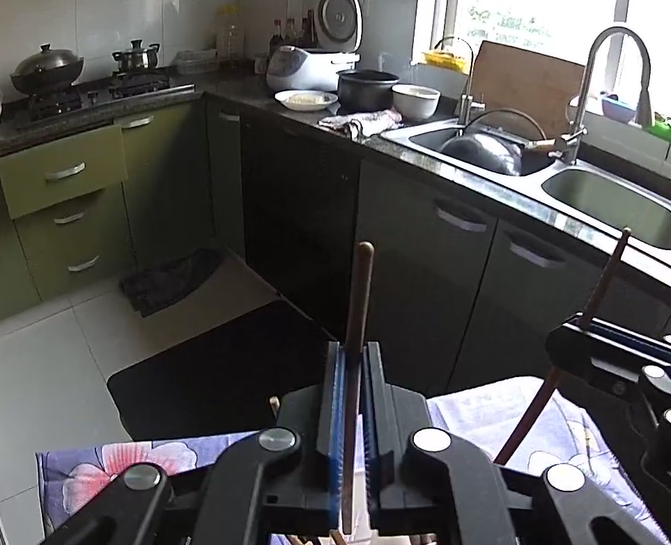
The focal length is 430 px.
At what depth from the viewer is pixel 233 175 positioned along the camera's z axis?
5.292ft

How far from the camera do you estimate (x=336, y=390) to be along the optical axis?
3.88 inches

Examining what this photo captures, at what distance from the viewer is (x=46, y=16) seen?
4.346ft

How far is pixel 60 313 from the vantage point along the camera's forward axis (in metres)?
1.573

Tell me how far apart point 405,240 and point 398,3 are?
39.18 inches

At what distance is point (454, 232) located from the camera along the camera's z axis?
3.035ft

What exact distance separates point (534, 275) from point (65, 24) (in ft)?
6.790

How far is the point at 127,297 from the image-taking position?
5.608ft

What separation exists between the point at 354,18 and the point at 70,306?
164.8 cm

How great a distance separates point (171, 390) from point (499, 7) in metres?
1.765

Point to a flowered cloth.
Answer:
(123, 464)

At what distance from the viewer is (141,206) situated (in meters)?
1.619

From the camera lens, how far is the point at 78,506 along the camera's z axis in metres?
0.340

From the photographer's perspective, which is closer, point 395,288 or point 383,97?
point 395,288

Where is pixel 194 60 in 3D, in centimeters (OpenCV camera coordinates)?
(-70.6, -103.5, 185.8)

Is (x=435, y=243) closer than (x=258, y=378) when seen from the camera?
Yes

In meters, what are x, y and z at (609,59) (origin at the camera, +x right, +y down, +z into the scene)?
(0.842, -0.647, 1.002)

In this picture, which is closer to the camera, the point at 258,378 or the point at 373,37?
the point at 258,378

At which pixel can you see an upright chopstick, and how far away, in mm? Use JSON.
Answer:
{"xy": [357, 311], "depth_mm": 133}
